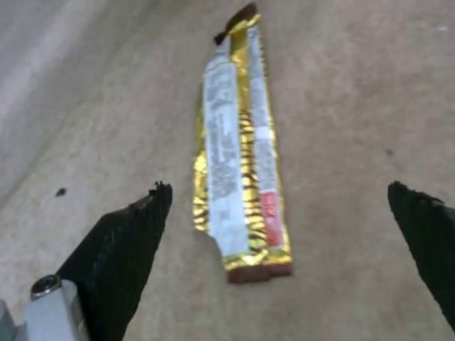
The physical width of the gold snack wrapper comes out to 7.3 cm.
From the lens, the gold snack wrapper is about 22.6 cm away.
